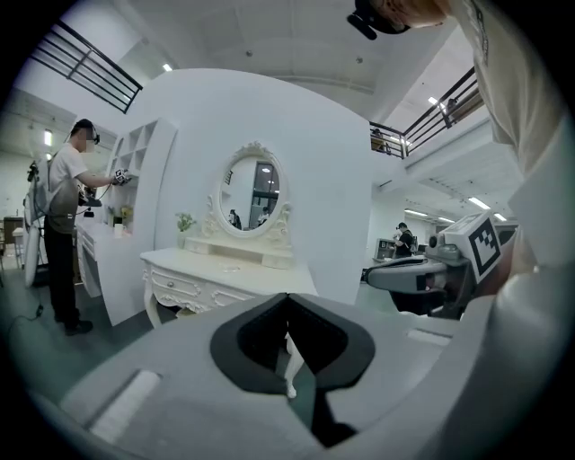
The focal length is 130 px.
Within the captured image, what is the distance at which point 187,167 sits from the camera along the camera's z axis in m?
1.04

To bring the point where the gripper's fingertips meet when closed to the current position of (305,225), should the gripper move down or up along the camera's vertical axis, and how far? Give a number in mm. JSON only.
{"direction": "up", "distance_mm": 70}

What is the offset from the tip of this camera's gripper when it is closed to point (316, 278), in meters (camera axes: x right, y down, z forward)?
(0.209, 0.323, 0.863)

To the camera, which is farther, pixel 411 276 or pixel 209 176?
pixel 209 176

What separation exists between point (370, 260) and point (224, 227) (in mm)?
4358

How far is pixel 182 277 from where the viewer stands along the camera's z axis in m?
0.55

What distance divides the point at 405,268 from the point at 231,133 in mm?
1433

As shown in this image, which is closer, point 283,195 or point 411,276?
point 411,276

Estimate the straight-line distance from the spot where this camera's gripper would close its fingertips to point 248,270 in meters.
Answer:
0.67

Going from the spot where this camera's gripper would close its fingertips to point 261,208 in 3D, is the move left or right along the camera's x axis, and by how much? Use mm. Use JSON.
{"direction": "left", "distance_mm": 205}

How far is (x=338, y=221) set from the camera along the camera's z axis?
97.8cm

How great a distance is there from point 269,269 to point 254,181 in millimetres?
675

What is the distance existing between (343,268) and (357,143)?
1.05 metres

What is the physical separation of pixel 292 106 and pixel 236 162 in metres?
0.75

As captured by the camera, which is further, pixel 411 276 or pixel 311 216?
pixel 311 216

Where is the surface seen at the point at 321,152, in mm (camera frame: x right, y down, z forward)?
(267, -612, 989)

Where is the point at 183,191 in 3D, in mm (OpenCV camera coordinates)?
(-953, -334, 1041)

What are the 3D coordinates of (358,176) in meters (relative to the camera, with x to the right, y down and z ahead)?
(0.570, -0.416, 0.976)

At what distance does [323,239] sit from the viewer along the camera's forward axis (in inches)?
38.57

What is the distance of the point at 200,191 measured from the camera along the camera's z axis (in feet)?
3.38

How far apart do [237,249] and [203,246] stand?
0.809 ft

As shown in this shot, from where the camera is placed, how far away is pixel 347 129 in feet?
3.23

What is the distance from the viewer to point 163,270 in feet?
1.78

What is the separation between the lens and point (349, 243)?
0.97m

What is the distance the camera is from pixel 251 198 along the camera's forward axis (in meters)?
1.02
